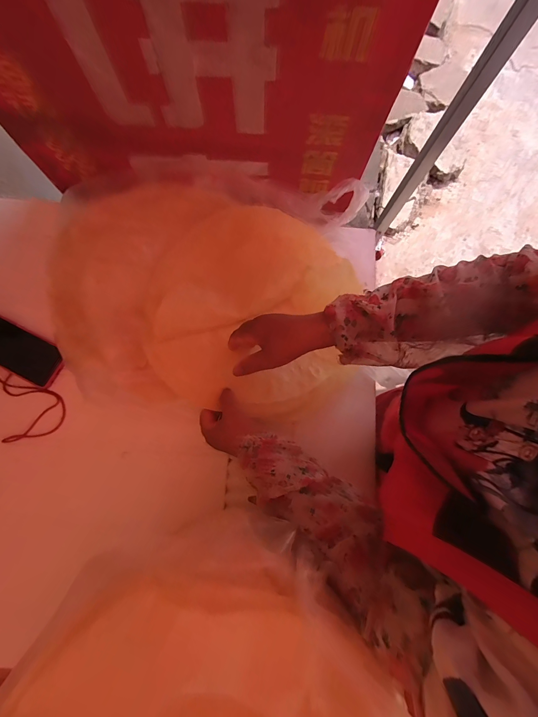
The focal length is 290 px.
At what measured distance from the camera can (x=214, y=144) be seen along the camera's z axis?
1.581ft

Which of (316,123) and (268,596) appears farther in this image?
(316,123)

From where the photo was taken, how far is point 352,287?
47.9 cm

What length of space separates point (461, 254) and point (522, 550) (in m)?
1.609

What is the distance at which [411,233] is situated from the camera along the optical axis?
146.5 cm

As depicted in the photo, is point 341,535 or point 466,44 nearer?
point 341,535

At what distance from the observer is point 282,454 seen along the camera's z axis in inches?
14.58

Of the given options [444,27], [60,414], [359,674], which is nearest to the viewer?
[359,674]

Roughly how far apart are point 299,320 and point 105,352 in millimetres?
321

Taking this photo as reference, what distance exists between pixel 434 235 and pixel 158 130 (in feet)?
4.768

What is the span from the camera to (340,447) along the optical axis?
0.506m

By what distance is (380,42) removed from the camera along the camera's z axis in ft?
1.124

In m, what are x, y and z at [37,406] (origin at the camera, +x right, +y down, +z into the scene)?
(-0.393, 0.081, 0.498)

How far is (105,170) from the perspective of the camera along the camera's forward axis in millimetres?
528

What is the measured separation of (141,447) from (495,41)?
1.017 metres

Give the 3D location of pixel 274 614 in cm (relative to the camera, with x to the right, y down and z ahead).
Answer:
(0.5, 21.3, 24.4)

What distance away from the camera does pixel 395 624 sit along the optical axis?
0.758 feet

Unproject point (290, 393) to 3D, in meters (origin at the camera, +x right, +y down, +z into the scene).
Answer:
(0.035, 0.057, 0.476)

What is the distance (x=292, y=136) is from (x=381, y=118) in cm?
13.2

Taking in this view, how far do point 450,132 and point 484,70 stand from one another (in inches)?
6.09

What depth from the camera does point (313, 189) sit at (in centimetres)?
56.6

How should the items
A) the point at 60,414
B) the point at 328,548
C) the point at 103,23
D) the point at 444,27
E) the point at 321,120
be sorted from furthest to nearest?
the point at 444,27, the point at 60,414, the point at 321,120, the point at 103,23, the point at 328,548

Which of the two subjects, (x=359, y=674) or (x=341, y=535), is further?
(x=341, y=535)
